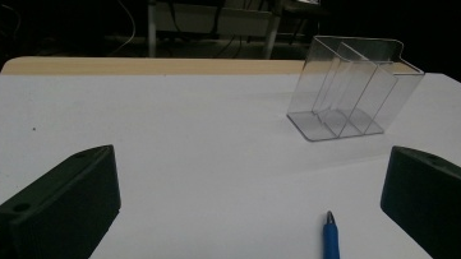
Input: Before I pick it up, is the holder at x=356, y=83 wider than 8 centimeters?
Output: Yes
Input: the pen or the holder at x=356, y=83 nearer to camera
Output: The pen is closer to the camera.
